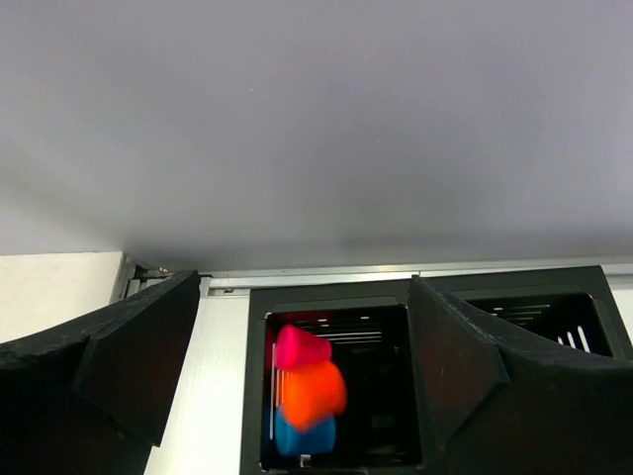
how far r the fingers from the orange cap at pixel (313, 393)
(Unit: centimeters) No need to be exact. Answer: About 8 cm.
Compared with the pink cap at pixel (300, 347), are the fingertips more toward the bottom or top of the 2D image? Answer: The fingertips are nearer the top of the 2D image than the pink cap at pixel (300, 347).
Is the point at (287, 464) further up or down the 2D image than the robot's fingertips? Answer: In the 2D image, the point at (287, 464) appears further down.
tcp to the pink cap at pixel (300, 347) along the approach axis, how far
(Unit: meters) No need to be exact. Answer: 0.01 m from the fingertips.
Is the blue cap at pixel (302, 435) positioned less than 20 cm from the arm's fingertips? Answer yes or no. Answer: yes
